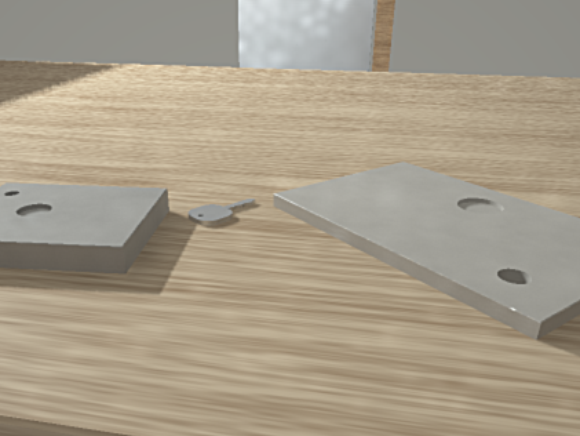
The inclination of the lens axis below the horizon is 23 degrees.
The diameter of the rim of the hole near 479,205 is 3 cm.
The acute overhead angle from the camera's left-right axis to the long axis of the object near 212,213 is 45 degrees.
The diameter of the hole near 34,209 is 2 cm.
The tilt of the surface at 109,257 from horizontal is 90 degrees.
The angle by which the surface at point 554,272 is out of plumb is 90 degrees.
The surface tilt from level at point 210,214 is 2 degrees.
